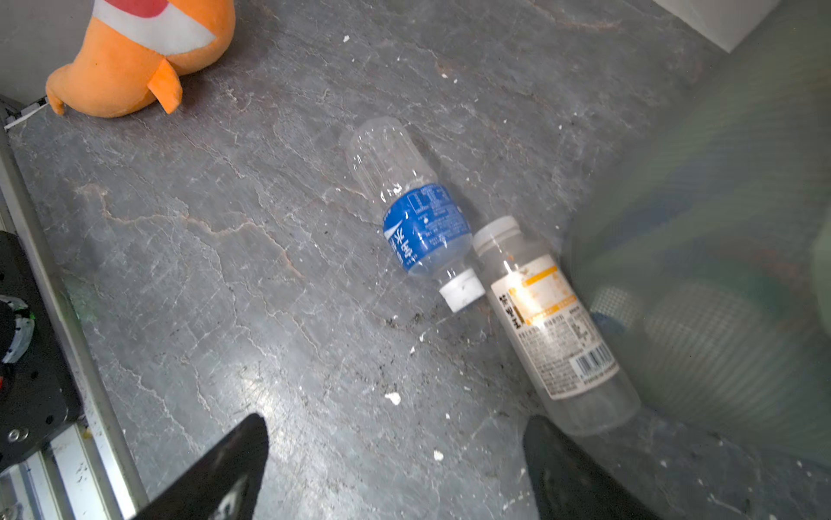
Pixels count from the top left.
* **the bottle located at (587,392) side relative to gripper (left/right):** right
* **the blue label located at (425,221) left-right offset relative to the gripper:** right 0.024 m
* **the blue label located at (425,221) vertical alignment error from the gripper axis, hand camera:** up 0.015 m
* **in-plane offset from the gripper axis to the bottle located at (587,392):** right 0.123 m, down 0.067 m
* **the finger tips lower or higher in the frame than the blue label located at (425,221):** lower
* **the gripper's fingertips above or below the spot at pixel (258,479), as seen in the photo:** above
